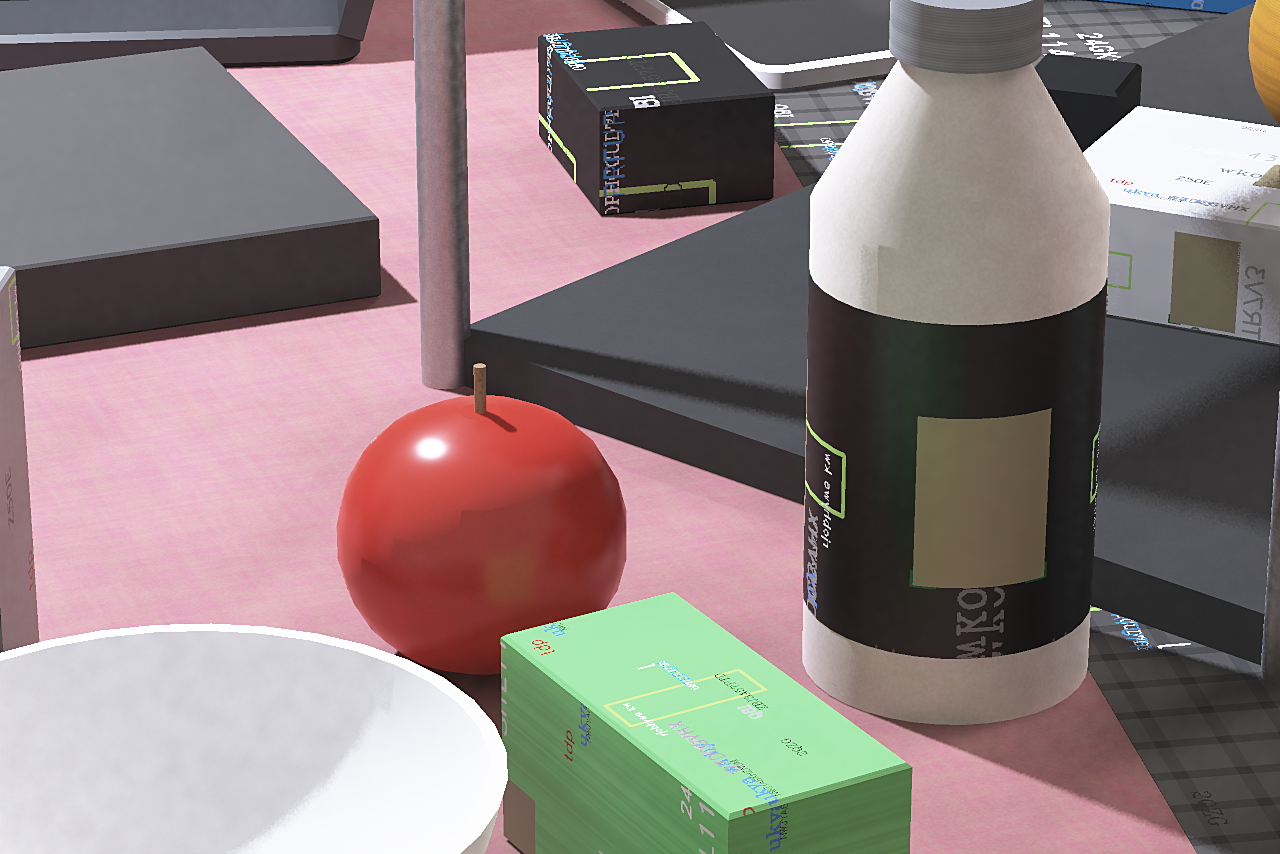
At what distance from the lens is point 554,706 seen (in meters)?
0.746

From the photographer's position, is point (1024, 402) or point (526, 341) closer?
point (1024, 402)

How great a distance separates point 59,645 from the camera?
0.764 m

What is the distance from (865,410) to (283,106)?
1.359ft

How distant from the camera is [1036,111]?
789 mm

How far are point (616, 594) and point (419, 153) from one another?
140 mm

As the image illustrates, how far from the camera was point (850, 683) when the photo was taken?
0.826 meters

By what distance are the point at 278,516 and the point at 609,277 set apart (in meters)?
0.140

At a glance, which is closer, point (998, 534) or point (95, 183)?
point (998, 534)

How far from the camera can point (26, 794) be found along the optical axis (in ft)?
2.486

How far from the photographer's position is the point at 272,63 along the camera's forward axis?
120.9 centimetres

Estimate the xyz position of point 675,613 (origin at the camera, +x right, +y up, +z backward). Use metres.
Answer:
(0.007, -0.035, -0.768)

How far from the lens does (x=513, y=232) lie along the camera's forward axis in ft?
3.548

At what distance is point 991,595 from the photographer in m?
0.810

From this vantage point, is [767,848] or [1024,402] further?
[1024,402]

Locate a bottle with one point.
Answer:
(954, 382)

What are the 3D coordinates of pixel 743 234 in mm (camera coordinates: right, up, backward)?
(27, 50, -1046)

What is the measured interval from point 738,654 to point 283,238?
30.3cm
